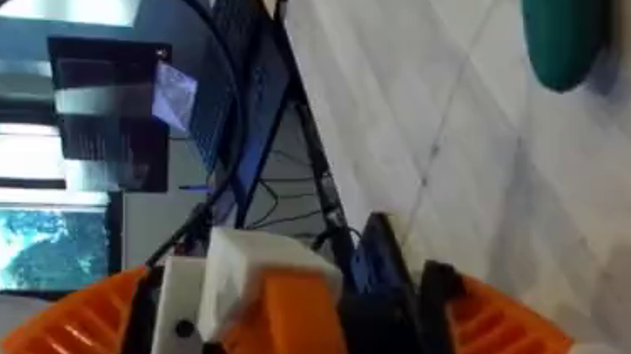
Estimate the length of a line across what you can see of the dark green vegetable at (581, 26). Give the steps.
Actual size ≈ 3.8 cm
Endpoints: (523, 26), (614, 26)
Size in the image = 614 - 523 = 91 px
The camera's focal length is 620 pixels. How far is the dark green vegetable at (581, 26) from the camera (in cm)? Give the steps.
Depth = focal length · actual size / size in the image = 620 · 3.8 / 91 = 25.9 cm
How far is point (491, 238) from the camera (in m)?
0.350
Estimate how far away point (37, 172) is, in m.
3.052
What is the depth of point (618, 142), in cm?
26.0
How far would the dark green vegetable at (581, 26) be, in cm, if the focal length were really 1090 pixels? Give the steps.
Depth = focal length · actual size / size in the image = 1090 · 3.8 / 91 = 45.5 cm
